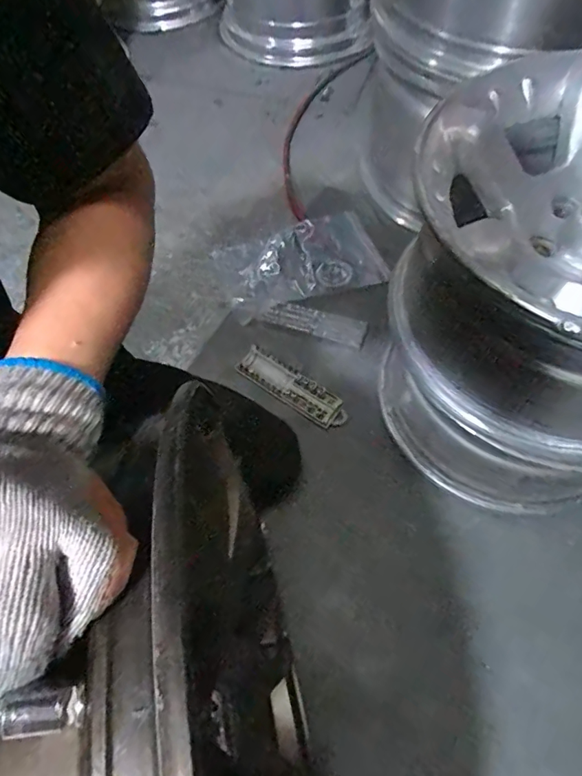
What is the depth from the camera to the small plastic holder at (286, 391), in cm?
76.1
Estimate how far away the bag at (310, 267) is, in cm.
90.0
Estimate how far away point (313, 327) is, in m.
0.81
